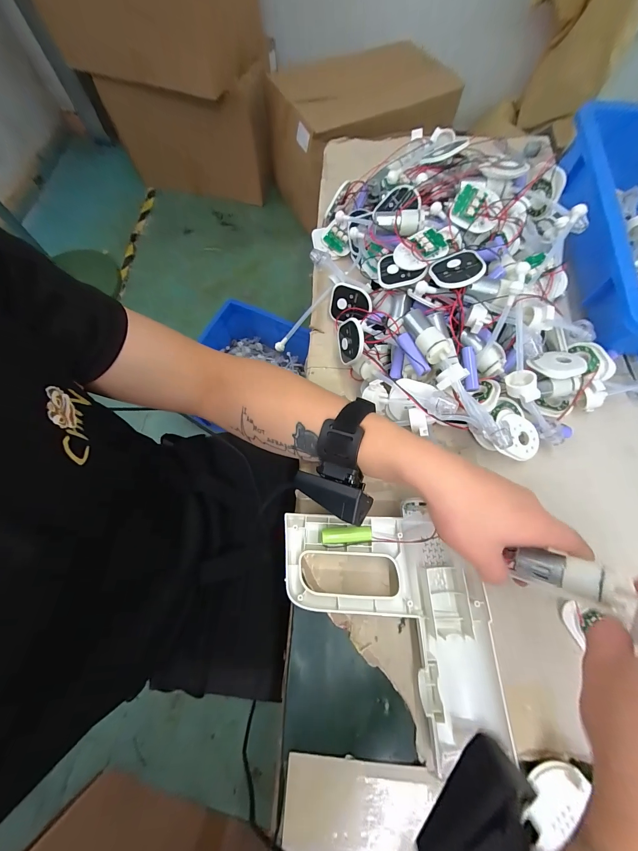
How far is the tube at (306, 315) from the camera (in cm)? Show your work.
Endpoints: (331, 290), (275, 351)
True size ≈ 11.7 cm
Apparent size = √((331 - 275)² + (351 - 290)²) = 83 px
Focal length ≈ 310 px
Distance = focal length · true size / apparent size = 310 · 11.7 / 83 = 43.7 cm
